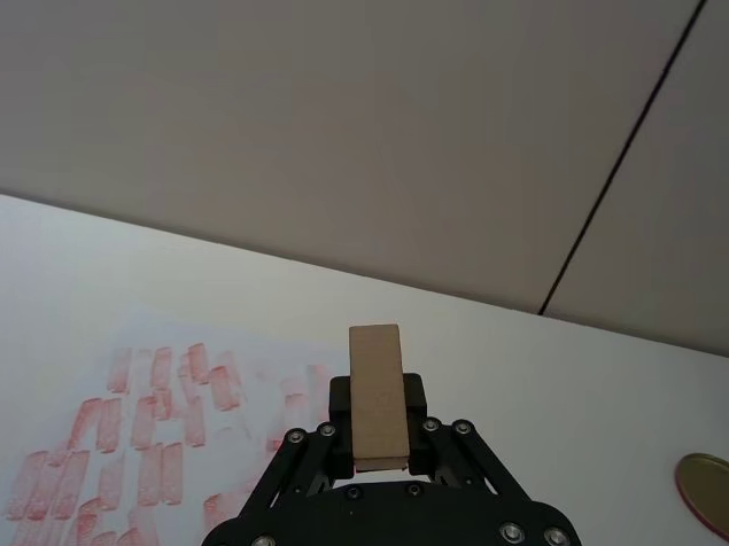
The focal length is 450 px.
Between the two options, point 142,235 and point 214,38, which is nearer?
point 214,38

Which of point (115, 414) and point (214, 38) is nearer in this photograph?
point (115, 414)

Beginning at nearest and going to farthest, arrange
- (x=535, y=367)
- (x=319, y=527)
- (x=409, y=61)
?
1. (x=319, y=527)
2. (x=409, y=61)
3. (x=535, y=367)

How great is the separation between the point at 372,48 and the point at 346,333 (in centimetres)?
22.9

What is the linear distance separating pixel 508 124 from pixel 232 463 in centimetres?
32.5

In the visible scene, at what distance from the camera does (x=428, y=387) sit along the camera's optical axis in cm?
36.2

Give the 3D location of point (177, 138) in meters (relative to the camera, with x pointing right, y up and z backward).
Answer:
(-0.178, 0.128, -0.427)

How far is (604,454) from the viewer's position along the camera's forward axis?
340 mm

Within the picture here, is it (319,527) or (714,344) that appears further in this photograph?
(714,344)

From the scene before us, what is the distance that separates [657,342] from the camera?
0.426m

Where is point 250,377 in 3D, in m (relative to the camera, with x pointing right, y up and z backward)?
(-0.087, -0.081, -0.346)

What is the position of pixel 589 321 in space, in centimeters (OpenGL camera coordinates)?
(23.6, -5.1, -47.2)

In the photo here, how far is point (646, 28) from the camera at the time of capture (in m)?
0.301

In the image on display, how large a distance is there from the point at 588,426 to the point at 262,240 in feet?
1.158

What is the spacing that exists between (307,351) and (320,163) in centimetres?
17.2

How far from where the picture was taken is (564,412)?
361mm

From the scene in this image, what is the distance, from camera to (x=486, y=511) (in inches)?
4.34

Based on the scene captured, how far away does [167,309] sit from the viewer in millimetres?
379

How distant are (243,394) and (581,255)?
0.326 m

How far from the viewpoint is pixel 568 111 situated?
0.346 m

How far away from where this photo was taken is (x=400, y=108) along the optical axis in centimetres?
36.9

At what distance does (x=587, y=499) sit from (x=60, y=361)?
1.289 feet

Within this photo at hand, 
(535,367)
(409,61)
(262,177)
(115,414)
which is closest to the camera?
(115,414)
